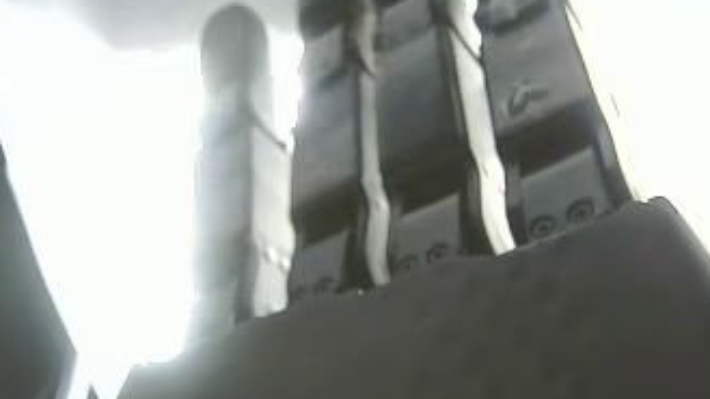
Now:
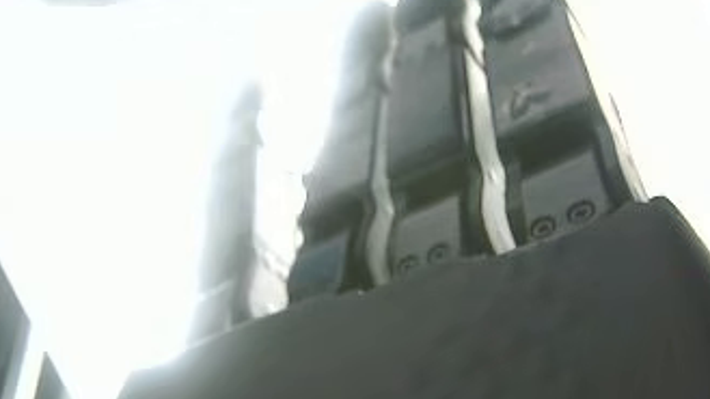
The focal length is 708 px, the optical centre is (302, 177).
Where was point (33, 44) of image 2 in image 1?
[95, 85]
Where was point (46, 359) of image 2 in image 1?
[91, 392]
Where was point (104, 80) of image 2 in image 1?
[162, 121]
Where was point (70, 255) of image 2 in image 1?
[119, 289]
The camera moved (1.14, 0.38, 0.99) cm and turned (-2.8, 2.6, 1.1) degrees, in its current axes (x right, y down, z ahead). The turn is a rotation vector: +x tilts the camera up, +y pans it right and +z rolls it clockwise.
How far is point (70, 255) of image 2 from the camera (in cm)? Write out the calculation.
Same point in image 1: (119, 289)
Lens distortion: small
With the camera's turn undone = (119, 289) rotated by (2.8, -2.6, -1.1) degrees = (88, 259)
Parallax in x = 88 - 70 = 18 px
Pixels from centre = 88 - 302 = -214 px
Depth = (focal length * move right - pixels from centre * move ahead) / parallax = (708 * 1.14 - (-214) * 0.99) / 18 = (807.12 - (-211.86)) / 18 = 1018.98 / 18 = 56.6 cm
